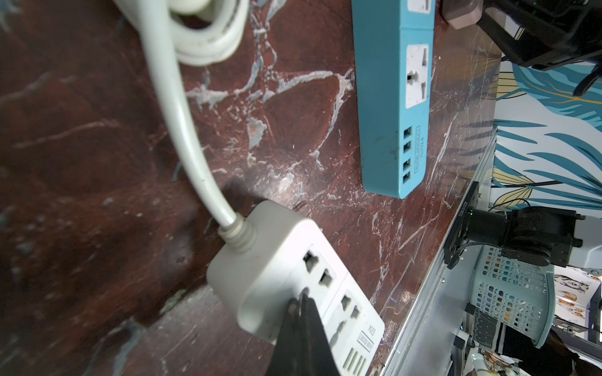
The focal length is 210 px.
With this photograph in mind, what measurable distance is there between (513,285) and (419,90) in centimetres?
79.6

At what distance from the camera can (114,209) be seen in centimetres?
7.2

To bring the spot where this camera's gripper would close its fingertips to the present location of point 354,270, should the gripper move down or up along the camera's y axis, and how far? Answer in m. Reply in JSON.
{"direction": "down", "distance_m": 0.020}

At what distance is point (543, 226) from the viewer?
1.135ft

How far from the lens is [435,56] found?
22.9 centimetres

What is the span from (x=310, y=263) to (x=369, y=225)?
0.111 metres

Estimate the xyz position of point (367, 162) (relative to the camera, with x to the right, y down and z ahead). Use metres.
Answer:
(0.052, -0.018, 0.163)

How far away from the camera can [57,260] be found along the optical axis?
6.5cm

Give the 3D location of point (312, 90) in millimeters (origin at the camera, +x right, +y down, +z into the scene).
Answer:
(7, -53, 121)

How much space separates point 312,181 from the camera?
0.134 meters

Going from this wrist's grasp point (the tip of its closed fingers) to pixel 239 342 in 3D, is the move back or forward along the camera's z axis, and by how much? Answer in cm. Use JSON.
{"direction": "forward", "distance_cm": 2.2}

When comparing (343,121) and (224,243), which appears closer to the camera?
(224,243)

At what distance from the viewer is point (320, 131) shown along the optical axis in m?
0.131

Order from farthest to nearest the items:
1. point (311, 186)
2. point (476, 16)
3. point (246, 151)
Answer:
point (476, 16) > point (311, 186) > point (246, 151)

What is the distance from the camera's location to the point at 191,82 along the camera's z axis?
0.080 m

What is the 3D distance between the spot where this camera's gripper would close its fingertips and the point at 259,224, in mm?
39

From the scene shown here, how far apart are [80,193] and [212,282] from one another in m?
0.054

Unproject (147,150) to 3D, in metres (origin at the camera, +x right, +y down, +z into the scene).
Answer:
(-0.055, -0.012, 0.075)

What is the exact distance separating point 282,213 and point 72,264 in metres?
0.073

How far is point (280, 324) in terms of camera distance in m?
0.091

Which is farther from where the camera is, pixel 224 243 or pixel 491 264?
pixel 491 264

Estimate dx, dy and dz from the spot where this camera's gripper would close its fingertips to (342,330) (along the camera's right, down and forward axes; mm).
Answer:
(27, 34, 37)

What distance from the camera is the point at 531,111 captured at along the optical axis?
0.524m

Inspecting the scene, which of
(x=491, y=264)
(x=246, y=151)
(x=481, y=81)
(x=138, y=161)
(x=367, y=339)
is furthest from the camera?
(x=491, y=264)

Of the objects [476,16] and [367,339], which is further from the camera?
[476,16]

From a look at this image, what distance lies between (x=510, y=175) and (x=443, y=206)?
490 mm

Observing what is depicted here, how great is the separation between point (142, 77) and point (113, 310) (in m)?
0.079
